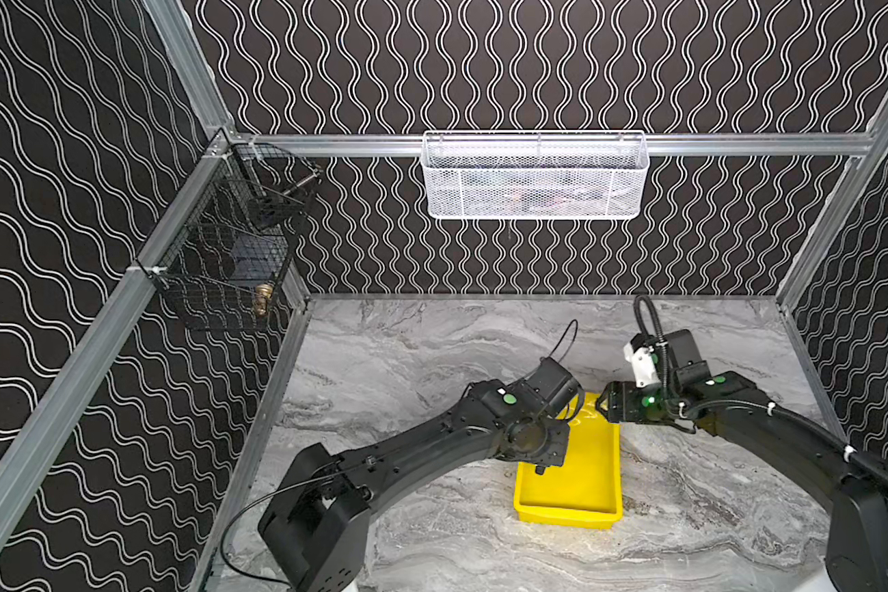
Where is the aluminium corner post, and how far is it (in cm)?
(864, 170), 97.2 cm
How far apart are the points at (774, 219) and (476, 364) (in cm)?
71.4
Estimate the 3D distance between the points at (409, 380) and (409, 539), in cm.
33.3
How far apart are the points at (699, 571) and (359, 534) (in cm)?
61.8
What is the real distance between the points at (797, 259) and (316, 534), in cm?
115.5
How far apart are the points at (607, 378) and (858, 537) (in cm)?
64.6
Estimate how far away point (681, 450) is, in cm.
97.7
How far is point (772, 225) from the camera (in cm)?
111.4
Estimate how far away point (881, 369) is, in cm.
92.8
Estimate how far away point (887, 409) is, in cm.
92.2
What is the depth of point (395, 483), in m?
0.488
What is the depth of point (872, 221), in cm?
96.6
